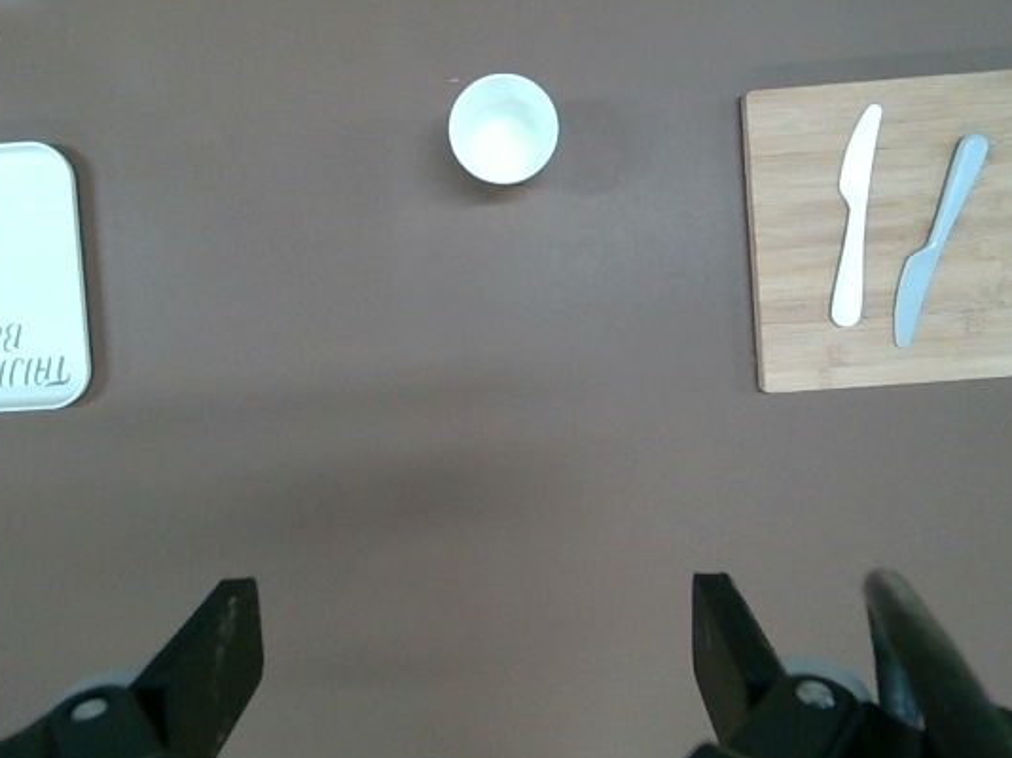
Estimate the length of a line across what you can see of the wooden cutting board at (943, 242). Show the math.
Real span ≈ 23.8 cm
Opposite edges: (932, 79), (953, 380)
Span in pixels = sqrt((953 - 932)^2 + (380 - 79)^2) = 302 px
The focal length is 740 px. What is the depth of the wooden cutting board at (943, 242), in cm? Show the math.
Distance from the camera = focal length * real span / span in pixels = 740 * 23.8 / 302 = 58.3 cm
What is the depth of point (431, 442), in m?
0.611
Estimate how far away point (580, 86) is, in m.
0.592
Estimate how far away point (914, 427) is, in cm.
59.7
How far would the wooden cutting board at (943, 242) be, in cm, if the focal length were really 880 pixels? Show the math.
Distance from the camera = focal length * real span / span in pixels = 880 * 23.8 / 302 = 69.4 cm
